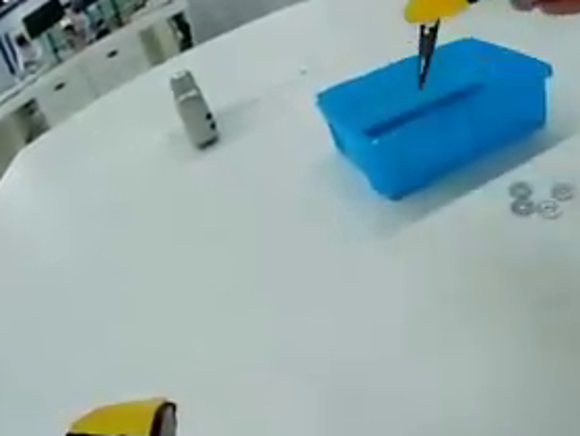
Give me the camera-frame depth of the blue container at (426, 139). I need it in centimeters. Approximately 28.3 cm.
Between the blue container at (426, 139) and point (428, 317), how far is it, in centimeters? Approximately 12.4 cm.
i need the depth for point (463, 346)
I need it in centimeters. Approximately 20.3 cm.
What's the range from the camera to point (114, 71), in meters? Approximately 2.427 m.
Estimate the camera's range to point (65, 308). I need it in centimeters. Approximately 36.9 cm.
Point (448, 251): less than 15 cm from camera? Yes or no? No.
